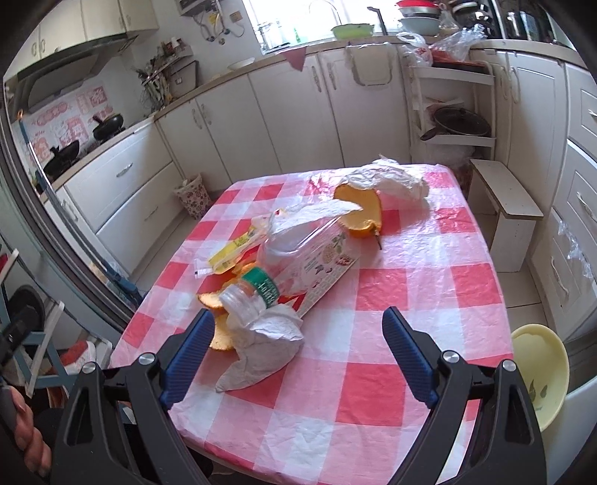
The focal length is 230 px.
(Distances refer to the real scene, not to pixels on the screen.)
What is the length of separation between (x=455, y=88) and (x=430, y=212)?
3.059ft

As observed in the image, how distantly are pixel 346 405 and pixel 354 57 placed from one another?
40.57 inches

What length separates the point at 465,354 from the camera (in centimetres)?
14.8

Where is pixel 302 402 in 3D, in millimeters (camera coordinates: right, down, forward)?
(3, 131, 166)

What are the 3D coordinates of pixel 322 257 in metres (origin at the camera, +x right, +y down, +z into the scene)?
(0.025, 0.008, 0.241)

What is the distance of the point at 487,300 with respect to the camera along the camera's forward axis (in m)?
0.17

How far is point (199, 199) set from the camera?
1355mm

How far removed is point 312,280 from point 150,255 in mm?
1337

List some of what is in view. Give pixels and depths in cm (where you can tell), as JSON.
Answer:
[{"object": "low white stool", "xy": [508, 209]}, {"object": "white plastic bag", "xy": [388, 179], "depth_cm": 30.0}, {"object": "yellow wrapper", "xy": [231, 250]}, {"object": "flowered waste basket", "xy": [194, 196], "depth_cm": 132.4}, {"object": "crumpled white tissue", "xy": [261, 343], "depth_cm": 20.0}, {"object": "clear plastic bottle", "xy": [295, 257]}]

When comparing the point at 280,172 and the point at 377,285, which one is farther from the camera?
the point at 280,172

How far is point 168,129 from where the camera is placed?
1165 mm

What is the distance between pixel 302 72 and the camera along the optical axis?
0.83 m

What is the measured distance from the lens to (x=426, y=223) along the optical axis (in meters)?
0.28

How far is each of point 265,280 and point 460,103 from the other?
114.0 centimetres

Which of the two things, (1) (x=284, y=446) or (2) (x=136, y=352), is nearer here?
(1) (x=284, y=446)

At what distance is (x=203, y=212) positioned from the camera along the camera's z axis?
4.619 feet

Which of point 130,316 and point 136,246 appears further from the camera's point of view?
point 136,246

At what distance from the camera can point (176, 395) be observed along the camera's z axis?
63 mm
